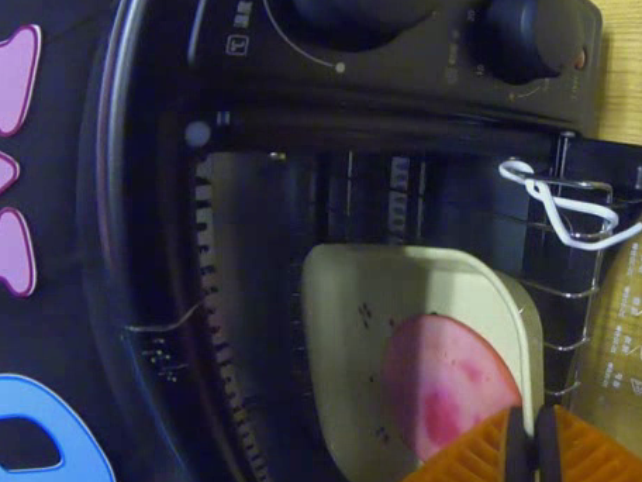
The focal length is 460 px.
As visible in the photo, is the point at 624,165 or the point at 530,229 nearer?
the point at 624,165

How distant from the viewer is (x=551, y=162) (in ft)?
0.50

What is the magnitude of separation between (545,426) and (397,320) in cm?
8.7

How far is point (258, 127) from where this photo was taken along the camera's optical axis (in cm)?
9.5

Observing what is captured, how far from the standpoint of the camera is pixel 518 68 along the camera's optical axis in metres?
0.12

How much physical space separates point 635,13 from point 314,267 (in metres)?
0.21

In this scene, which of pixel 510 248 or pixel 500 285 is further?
pixel 510 248

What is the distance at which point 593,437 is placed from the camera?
10.7 centimetres

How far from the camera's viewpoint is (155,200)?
89 mm

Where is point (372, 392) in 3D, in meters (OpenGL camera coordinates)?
(0.021, -0.086, -0.222)

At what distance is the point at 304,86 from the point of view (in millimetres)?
94

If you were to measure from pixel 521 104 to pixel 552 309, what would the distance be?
0.299ft

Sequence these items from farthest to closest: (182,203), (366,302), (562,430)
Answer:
(366,302)
(562,430)
(182,203)

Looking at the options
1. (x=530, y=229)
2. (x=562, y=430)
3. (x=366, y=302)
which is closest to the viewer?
(x=562, y=430)

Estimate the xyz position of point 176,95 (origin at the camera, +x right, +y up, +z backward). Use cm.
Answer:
(-3.1, 3.0, -8.4)

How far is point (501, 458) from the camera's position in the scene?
4.25 inches

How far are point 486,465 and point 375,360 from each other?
0.360 ft

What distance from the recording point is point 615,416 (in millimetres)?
191

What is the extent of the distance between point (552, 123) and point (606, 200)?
0.04 meters

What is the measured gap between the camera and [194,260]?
0.325 feet

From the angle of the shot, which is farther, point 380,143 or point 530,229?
point 530,229

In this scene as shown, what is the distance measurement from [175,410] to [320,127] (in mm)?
83

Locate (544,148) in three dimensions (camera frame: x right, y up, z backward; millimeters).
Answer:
(79, 39, -150)
